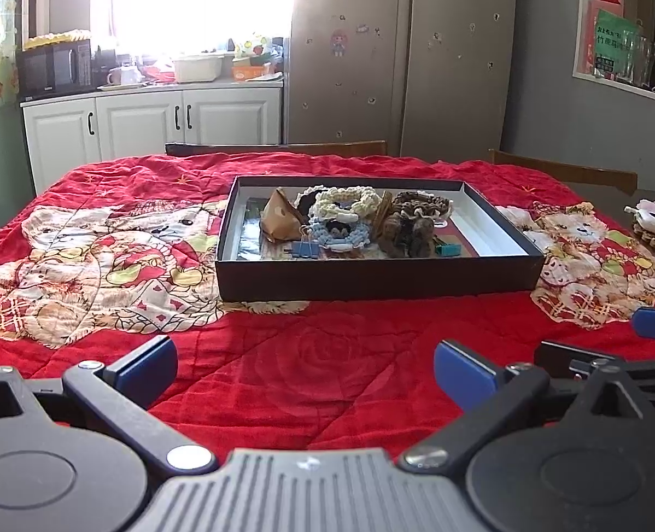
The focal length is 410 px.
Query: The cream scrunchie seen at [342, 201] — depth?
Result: 45.1 centimeters
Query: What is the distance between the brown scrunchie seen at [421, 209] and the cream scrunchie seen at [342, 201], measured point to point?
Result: 9.1 centimeters
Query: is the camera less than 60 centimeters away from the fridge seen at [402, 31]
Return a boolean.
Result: false
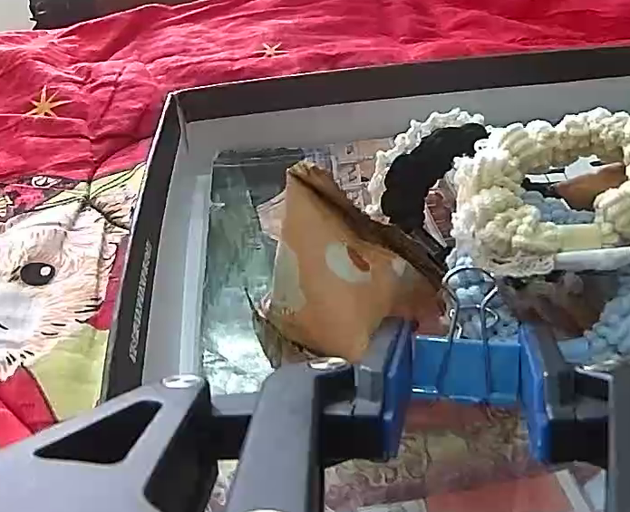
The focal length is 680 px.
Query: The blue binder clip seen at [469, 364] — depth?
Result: 13.1 centimeters
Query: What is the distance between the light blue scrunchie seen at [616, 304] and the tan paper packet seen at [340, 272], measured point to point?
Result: 7.4 centimeters
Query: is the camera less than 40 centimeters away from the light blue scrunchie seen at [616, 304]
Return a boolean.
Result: true
